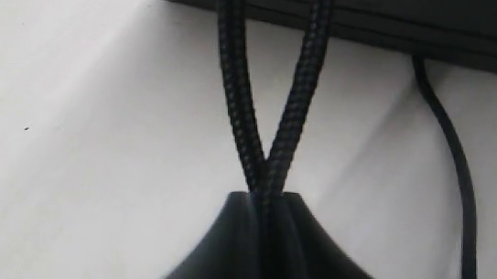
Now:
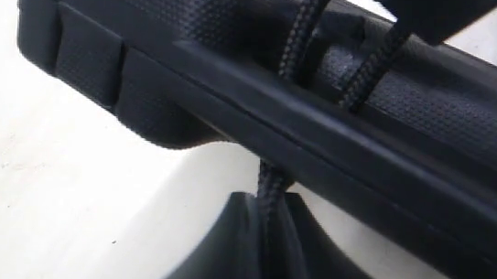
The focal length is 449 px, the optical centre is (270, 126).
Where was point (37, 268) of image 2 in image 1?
out of view
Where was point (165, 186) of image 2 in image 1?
[82, 75]
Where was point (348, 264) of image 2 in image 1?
on the gripper
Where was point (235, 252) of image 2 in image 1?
on the gripper
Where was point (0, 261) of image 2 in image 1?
out of view
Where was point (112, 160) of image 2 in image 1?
[29, 54]
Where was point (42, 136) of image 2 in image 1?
out of view
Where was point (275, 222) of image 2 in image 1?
on the gripper
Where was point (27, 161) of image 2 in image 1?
out of view
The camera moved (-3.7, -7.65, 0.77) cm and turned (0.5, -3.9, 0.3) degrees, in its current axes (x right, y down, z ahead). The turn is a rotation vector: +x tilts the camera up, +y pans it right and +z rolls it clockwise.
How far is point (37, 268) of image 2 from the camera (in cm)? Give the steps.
Same point in image 1: out of view, so can't triangulate
Estimated depth ≈ 33.1 cm
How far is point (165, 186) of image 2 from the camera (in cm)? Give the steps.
Same point in image 1: (82, 75)
Lens distortion: small
Without the rotation = (82, 75) rotated by (-0.5, 3.9, -0.3) degrees = (117, 81)
Shift in y = 81 - 186 = -105 px
Pixels from centre = 81 - 126 = -45 px
Depth = (focal length * move down - pixels from centre * move ahead) / shift = (449 * (-7.65) - (-45) * 0.77) / (-105) = (-3434.85 - (-34.65)) / (-105) = -3400.2 / (-105) = 32.4 cm
